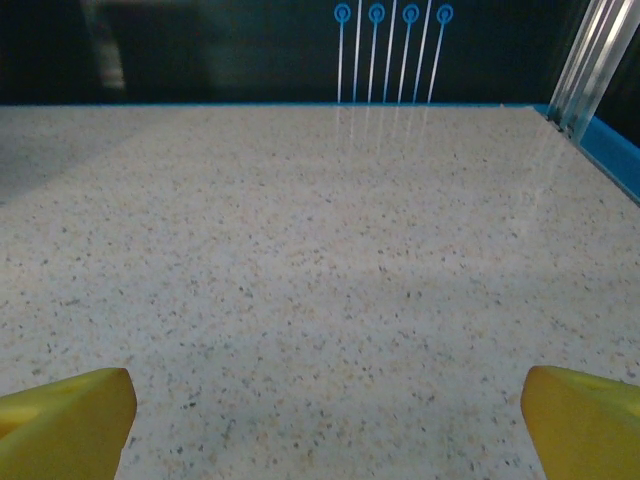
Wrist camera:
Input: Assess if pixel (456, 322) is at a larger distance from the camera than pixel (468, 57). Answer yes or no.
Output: no
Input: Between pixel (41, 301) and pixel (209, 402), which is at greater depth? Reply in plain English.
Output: Out of pixel (41, 301) and pixel (209, 402), the one further from the camera is pixel (41, 301).
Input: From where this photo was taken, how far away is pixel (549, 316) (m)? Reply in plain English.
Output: Along the camera's viewing axis, pixel (549, 316) is 0.222 meters out.
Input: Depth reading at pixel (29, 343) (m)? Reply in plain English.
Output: The estimated depth of pixel (29, 343) from the camera is 0.204 meters.
